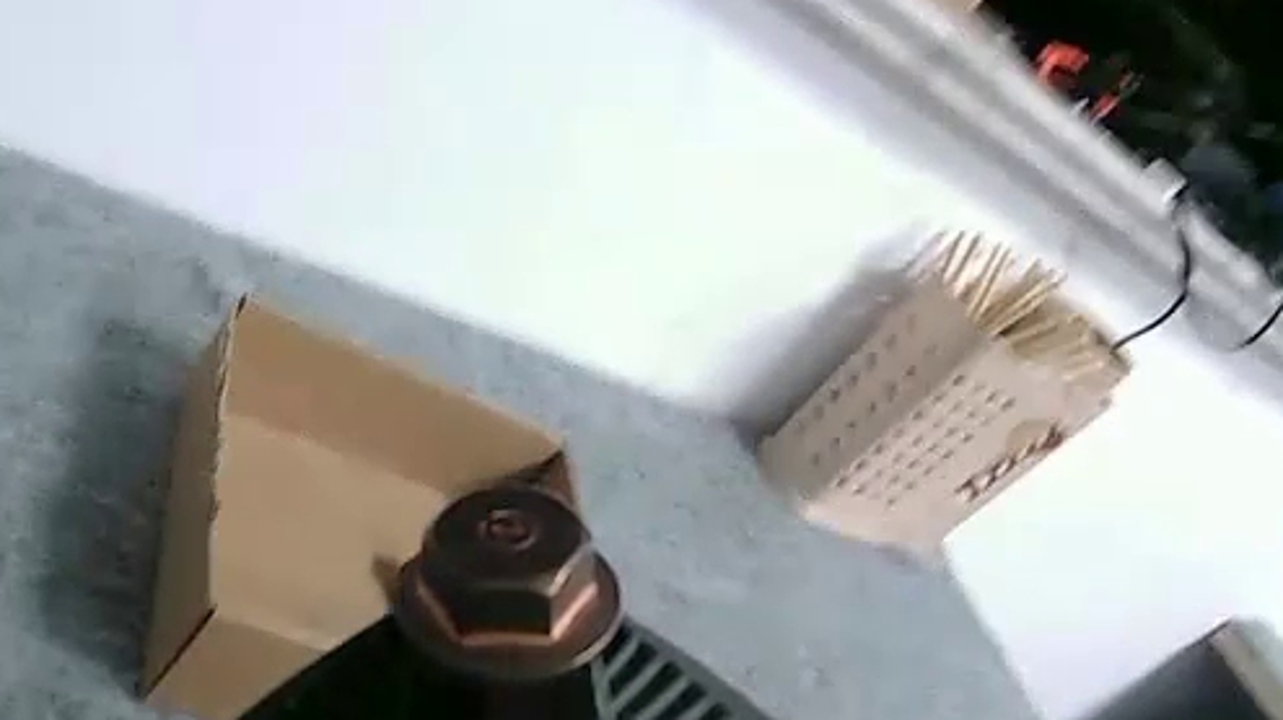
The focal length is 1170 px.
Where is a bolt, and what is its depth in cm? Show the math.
Pixel: (504, 578)
Edge pixels: (413, 642), (588, 541)
Size in pixels = √((588 − 413)² + (642 − 541)²) = 202 px
Actual size ≈ 2.0 cm
Distance = focal length × actual size ÷ size in pixels = 1170 × 2.0 ÷ 202 = 11.6 cm
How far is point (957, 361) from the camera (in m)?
0.658
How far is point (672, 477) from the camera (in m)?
0.655
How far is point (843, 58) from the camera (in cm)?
57.4
